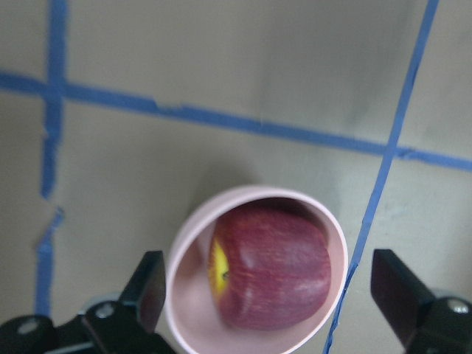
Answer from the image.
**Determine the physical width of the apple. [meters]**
0.078 metres

